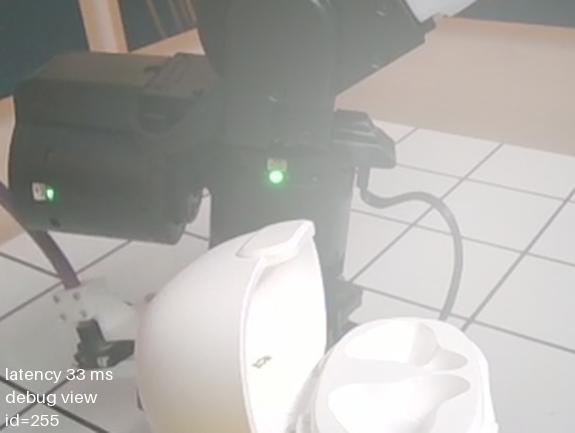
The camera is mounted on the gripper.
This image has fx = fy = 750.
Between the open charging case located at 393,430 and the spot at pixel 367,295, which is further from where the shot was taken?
the spot at pixel 367,295
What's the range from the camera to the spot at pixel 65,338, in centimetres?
53.9cm
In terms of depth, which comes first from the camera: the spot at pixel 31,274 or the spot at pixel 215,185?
the spot at pixel 215,185
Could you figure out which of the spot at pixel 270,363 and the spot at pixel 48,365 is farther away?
the spot at pixel 48,365
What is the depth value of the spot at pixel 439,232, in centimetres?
61.4cm
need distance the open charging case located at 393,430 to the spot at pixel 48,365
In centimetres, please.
47.4cm
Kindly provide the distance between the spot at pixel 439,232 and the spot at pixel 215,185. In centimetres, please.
35.3cm
